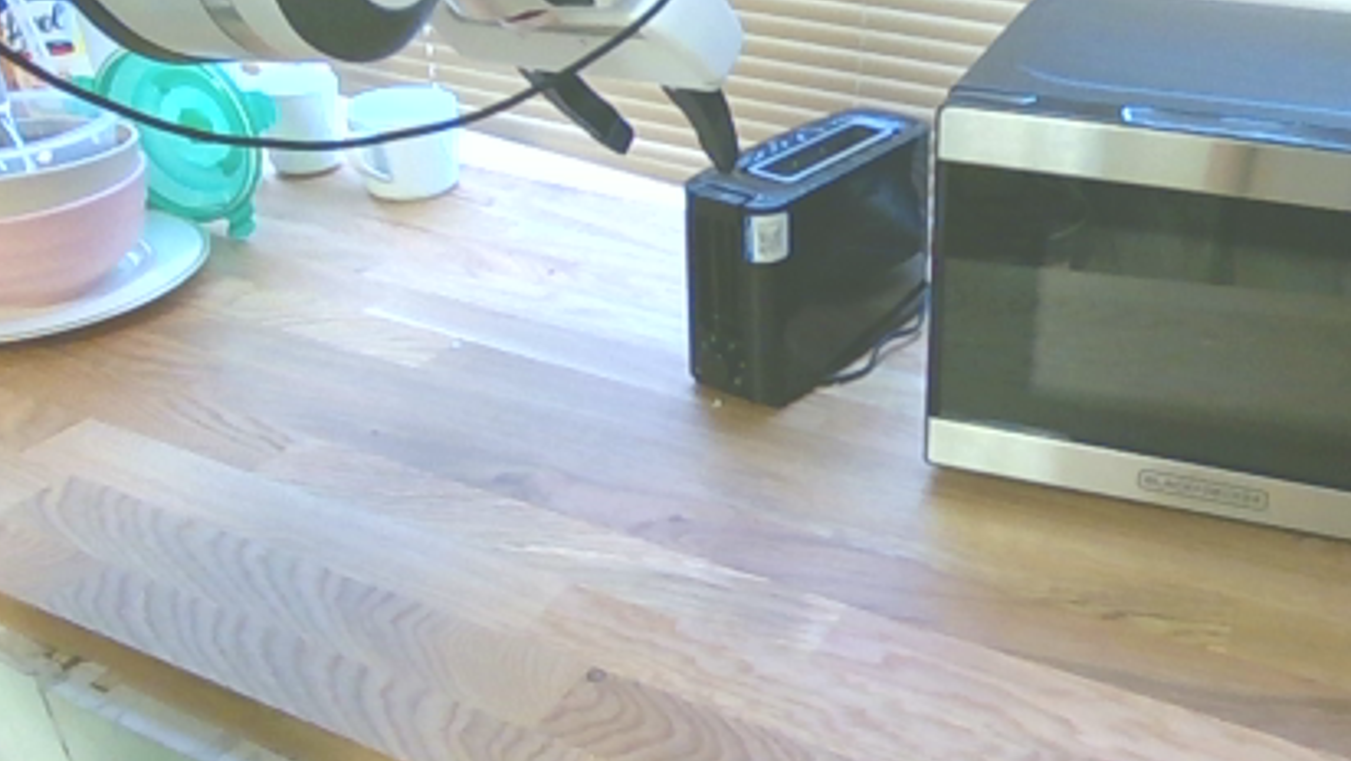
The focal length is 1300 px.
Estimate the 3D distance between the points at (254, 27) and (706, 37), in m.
0.21
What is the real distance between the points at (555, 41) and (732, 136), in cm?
11.9
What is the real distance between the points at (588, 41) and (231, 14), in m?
0.20
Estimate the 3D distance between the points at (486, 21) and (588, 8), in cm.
10.6
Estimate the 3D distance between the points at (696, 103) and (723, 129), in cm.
3.9
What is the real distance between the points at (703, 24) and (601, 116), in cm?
17.3
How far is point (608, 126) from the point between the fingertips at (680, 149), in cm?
4.7
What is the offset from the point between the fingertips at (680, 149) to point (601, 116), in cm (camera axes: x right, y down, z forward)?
-4.8, -1.9, -0.8
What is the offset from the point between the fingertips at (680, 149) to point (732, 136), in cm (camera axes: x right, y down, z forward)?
3.7, -0.1, -3.8
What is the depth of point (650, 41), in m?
0.67
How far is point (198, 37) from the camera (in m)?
0.56
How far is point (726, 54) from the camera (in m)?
0.67
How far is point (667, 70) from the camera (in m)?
0.69
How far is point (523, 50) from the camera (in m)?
0.73
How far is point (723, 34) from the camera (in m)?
0.67
